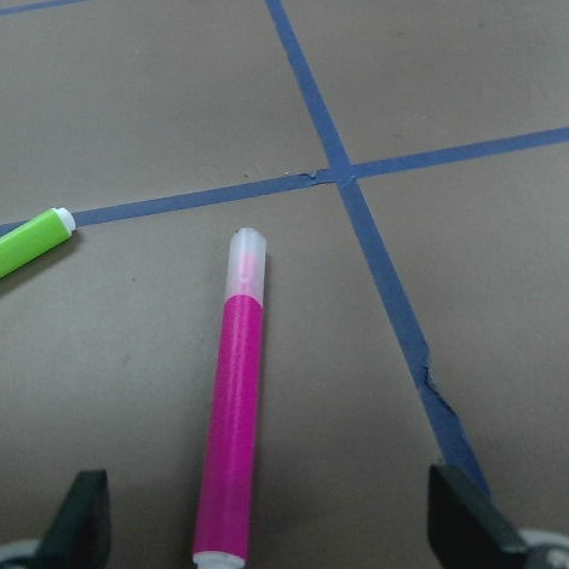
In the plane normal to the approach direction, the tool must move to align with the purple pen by 1 cm to the left and 2 cm down.
